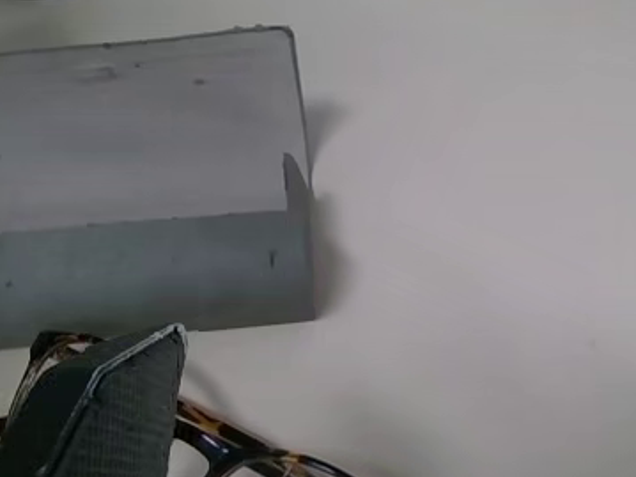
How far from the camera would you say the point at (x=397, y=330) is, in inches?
7.9
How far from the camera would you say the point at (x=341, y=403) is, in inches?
7.3
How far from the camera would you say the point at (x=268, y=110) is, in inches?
10.3
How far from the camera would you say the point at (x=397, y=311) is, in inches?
8.1
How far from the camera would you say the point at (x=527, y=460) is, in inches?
6.5
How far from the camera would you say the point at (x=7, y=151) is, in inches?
10.6
